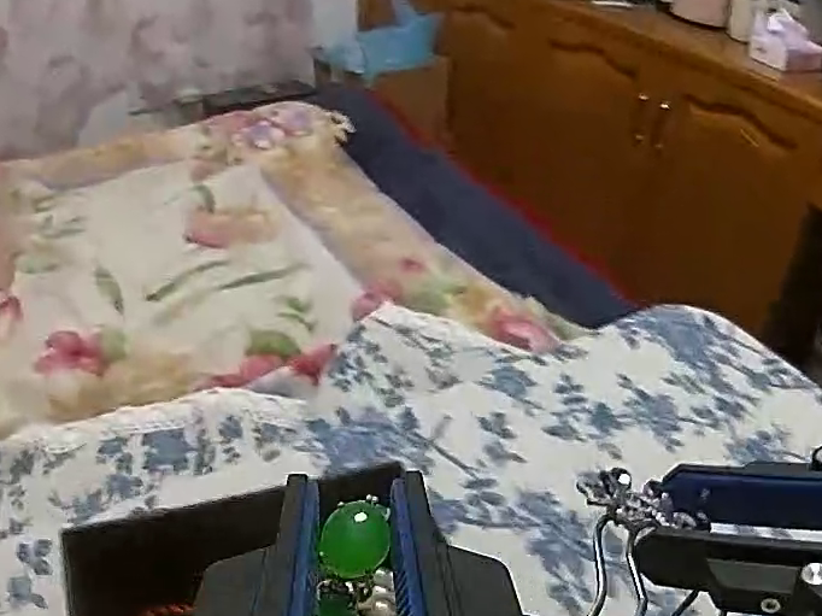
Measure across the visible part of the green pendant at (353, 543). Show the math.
True span ≈ 1.3 cm
Opposite edges: (353, 502), (353, 579)
Span in pixels = 579 − 502 = 77 px
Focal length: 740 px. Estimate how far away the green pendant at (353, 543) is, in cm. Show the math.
Depth = focal length × true span ÷ span in pixels = 740 × 1.3 ÷ 77 = 12.5 cm
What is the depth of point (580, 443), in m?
0.362
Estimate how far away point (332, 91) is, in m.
1.597
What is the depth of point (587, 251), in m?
1.686
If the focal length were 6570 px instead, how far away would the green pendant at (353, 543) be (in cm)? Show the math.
Depth = focal length × true span ÷ span in pixels = 6570 × 1.3 ÷ 77 = 110.9 cm
